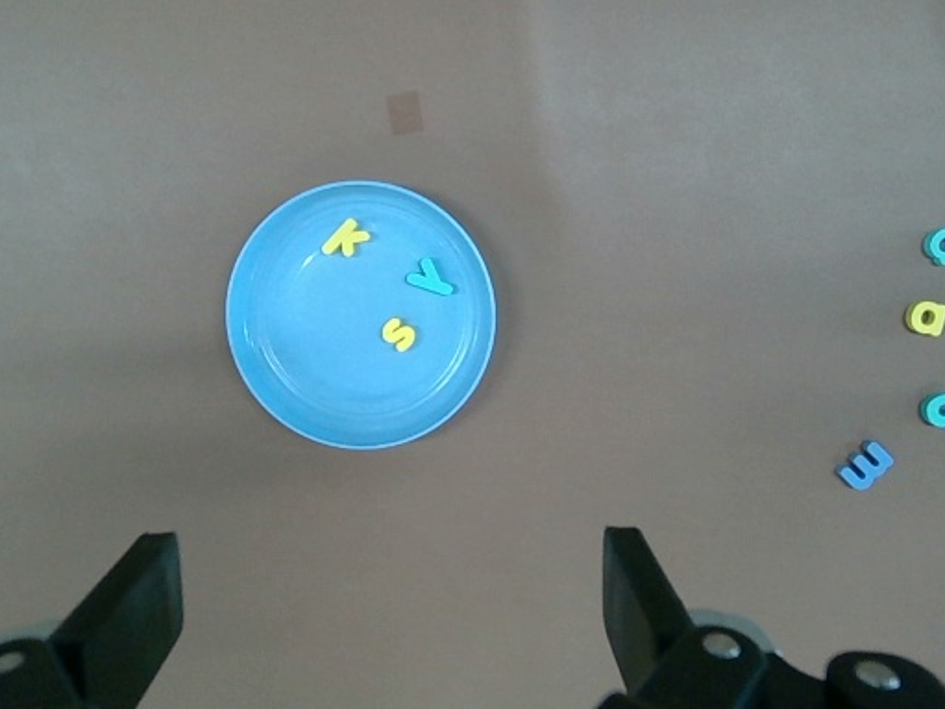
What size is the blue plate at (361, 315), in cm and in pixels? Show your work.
Real size ≈ 19.8 cm
Edge pixels: (226, 315), (496, 315)
Apparent size = 496 − 226 = 270 px
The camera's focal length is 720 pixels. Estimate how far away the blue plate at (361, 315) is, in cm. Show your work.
Depth = focal length × real size ÷ apparent size = 720 × 19.8 ÷ 270 = 52.8 cm
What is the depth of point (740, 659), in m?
0.10
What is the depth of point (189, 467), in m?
0.56
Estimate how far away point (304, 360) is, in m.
0.55
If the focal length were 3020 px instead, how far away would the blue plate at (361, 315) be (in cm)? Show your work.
Depth = focal length × real size ÷ apparent size = 3020 × 19.8 ÷ 270 = 221.5 cm
